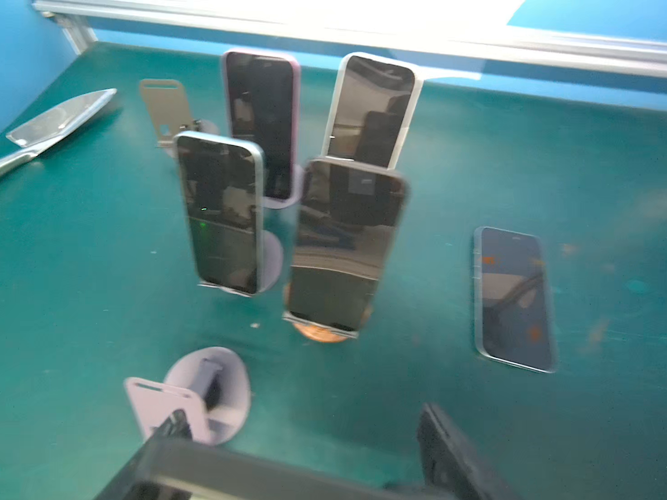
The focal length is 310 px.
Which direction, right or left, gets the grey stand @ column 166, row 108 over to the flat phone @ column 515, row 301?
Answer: Right.
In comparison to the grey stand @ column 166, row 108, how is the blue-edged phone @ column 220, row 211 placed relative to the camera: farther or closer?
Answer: Closer.
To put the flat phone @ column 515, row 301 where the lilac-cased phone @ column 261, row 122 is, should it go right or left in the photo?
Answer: Left.
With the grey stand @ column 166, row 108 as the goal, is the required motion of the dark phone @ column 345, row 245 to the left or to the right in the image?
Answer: Left.
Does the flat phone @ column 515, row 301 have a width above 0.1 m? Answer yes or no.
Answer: No.
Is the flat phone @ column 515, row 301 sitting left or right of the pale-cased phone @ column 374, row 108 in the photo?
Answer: Right.
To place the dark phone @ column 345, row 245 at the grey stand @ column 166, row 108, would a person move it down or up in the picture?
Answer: Up.
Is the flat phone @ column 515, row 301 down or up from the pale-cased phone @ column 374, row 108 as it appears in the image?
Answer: Down.
